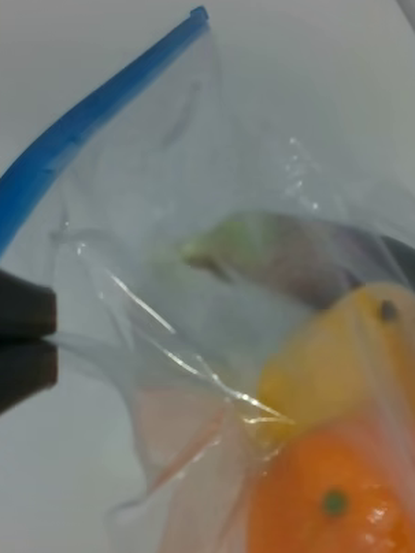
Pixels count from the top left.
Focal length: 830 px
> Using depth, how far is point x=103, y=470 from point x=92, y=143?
19.9 centimetres
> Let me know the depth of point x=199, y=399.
33.6 centimetres
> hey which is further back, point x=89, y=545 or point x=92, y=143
Point x=92, y=143
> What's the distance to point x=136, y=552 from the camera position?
28.6 centimetres
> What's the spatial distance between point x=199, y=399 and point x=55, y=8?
32.4 centimetres
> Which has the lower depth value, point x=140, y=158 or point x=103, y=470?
Point x=103, y=470
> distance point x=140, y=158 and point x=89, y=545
22.7 centimetres
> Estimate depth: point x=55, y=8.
55.2 centimetres
